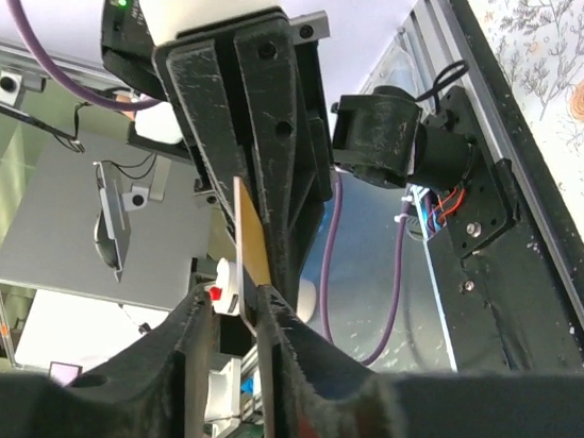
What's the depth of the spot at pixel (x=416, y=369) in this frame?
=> approximately 0.506 metres
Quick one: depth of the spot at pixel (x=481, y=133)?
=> approximately 0.497 metres
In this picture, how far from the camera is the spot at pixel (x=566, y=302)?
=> approximately 0.371 metres
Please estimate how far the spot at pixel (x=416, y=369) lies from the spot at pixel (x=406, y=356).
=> approximately 0.022 metres
